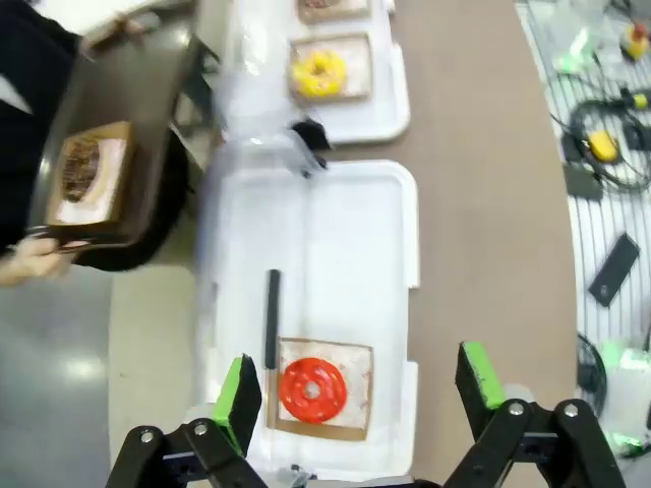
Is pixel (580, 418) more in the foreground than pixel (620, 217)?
yes
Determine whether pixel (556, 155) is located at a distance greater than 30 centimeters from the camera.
yes
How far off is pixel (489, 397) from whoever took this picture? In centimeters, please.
10.1 centimeters
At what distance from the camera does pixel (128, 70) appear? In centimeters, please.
46.3 centimeters
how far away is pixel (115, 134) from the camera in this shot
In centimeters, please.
41.1 centimeters
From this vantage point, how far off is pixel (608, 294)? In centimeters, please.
54.5 centimeters
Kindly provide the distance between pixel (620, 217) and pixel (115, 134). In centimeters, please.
89.9 centimeters
